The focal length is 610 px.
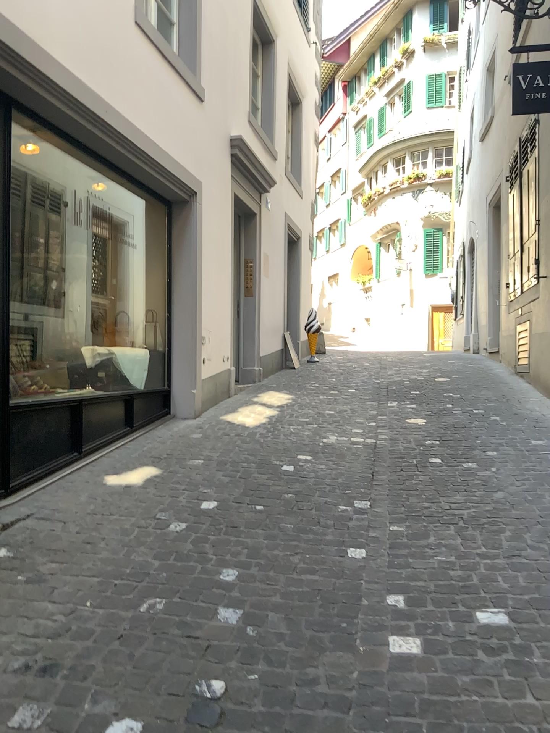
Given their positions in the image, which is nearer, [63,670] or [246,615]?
[63,670]

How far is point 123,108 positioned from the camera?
14.4 ft

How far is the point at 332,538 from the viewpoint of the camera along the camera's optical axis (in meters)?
3.09

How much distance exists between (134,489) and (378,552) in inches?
63.0

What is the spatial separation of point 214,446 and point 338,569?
7.17ft

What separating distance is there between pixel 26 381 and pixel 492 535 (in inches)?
120

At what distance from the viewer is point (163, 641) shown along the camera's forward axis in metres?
2.20

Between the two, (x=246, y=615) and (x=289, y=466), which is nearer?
(x=246, y=615)

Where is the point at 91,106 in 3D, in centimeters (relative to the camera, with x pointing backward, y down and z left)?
(-389, -164, 117)

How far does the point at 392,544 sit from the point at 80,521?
5.34 ft

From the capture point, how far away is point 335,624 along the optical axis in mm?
2326

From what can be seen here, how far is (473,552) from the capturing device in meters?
2.86

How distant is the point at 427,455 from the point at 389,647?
243cm

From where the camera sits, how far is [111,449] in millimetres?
4641

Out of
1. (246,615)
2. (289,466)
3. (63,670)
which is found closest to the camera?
(63,670)

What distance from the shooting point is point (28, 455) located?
386cm

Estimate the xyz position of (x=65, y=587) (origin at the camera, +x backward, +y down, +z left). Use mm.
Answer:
(-2555, 930, 878)

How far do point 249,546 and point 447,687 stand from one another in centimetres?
124

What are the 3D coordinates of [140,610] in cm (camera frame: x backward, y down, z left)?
(-239, 96, 53)

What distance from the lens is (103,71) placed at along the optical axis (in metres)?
4.10

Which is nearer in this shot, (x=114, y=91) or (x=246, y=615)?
(x=246, y=615)

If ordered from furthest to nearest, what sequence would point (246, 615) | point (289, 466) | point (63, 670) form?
point (289, 466), point (246, 615), point (63, 670)

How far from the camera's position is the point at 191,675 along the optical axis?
6.60ft
